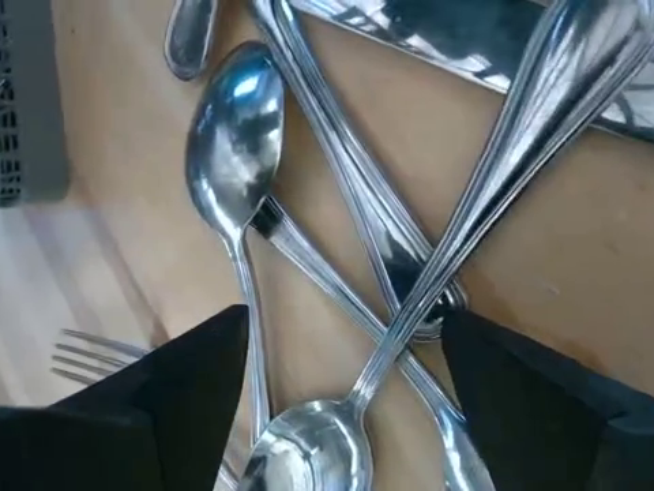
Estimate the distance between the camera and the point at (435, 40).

about 11.3 centimeters

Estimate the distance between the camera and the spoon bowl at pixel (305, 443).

about 13.4 centimeters

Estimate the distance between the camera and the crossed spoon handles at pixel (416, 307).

about 12.4 centimeters

